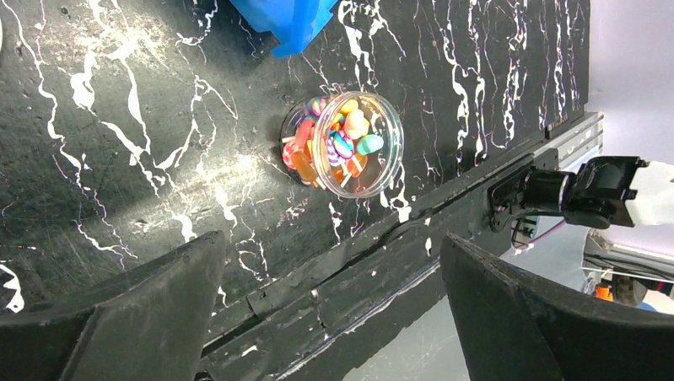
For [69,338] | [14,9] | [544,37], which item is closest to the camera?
[69,338]

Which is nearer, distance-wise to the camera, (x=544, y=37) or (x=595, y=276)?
(x=544, y=37)

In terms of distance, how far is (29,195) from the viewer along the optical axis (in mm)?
213

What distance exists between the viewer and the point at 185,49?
0.826ft

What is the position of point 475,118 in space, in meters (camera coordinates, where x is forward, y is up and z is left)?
(0.466, 0.092, -0.177)

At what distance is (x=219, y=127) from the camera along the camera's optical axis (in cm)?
27.4

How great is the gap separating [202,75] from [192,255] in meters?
0.184

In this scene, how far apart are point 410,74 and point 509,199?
0.877ft

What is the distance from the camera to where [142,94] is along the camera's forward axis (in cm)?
24.0

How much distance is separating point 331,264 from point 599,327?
0.316 metres

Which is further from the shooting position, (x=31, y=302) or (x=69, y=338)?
(x=31, y=302)

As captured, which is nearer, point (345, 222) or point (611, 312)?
point (611, 312)

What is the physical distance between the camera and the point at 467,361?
118 mm

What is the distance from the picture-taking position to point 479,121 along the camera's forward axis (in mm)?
472

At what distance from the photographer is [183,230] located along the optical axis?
0.883ft

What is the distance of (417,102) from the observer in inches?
15.67

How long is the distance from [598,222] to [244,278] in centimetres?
43.8

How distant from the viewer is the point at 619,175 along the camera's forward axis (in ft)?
1.435

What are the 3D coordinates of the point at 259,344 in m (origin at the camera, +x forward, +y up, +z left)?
(0.326, -0.139, 0.070)

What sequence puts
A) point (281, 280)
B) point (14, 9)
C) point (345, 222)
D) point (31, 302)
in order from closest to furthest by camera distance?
point (14, 9)
point (31, 302)
point (281, 280)
point (345, 222)

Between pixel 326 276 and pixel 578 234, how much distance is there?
24.59 inches

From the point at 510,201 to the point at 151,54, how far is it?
0.491 metres

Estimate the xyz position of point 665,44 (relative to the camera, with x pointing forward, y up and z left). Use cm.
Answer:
(58.6, 23.6, -53.2)
